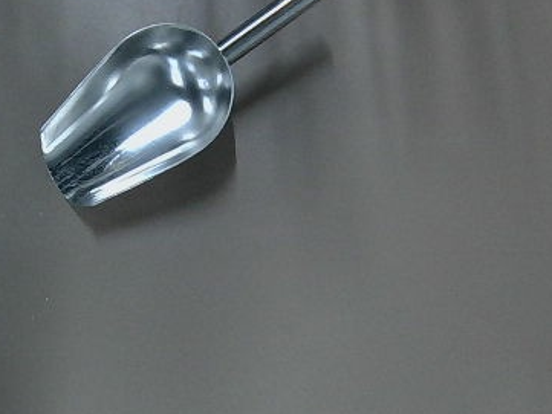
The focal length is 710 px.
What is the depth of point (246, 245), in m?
0.507
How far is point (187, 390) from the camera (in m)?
0.489
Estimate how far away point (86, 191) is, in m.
0.495
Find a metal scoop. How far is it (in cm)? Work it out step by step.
Position in the image: (156, 101)
Opposite edges: (143, 29), (228, 114)
Apparent size = sqrt((228 - 143)^2 + (114 - 29)^2) = 120 px
Actual size: about 8.6 cm
Depth = focal length * actual size / apparent size = 710 * 8.6 / 120 = 50.9 cm
